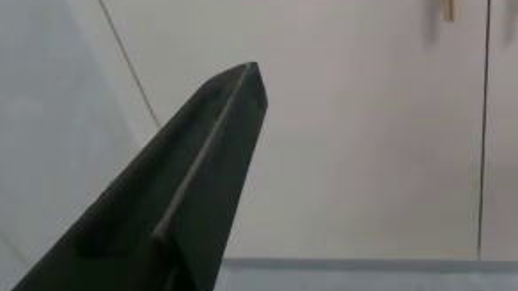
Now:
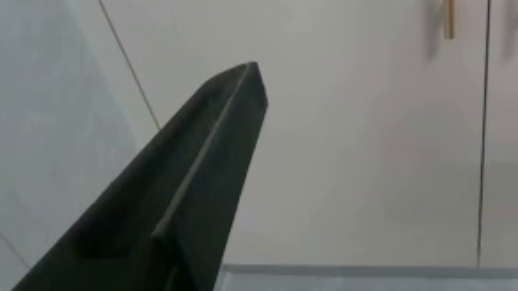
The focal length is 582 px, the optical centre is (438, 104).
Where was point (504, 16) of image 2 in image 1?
[505, 0]
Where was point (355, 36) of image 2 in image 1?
[353, 21]
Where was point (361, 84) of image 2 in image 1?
[359, 71]
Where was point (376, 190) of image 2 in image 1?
[376, 182]
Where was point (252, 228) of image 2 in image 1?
[250, 220]
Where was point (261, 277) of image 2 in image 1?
[259, 272]
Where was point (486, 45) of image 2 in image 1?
[487, 30]
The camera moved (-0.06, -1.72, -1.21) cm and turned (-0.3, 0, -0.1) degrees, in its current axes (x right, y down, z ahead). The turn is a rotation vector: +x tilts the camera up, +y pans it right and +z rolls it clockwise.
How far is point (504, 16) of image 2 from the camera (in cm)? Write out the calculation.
In image 1: (505, 0)
Lens distortion: small
With the camera's turn undone = (505, 0) rotated by (0.3, 0, 0.1) degrees = (505, -3)
Shift in y = -3 - 16 = -19 px
Pixels from centre = -3 - 104 = -107 px
Depth = (focal length * move down - pixels from centre * move ahead) / shift = (582 * (-1.72) - (-107) * (-1.21)) / (-19) = (-1001.04 - 129.47) / (-19) = -1130.51 / (-19) = 59.5 cm
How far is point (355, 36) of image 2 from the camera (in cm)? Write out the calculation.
In image 1: (353, 21)
Lens distortion: small
With the camera's turn undone = (353, 21) rotated by (0.3, 0, 0.1) degrees = (353, 18)
Shift in y = 18 - 36 = -18 px
Pixels from centre = 18 - 104 = -86 px
Depth = (focal length * move down - pixels from centre * move ahead) / shift = (582 * (-1.72) - (-86) * (-1.21)) / (-18) = (-1001.04 - 104.06) / (-18) = -1105.1 / (-18) = 61.4 cm
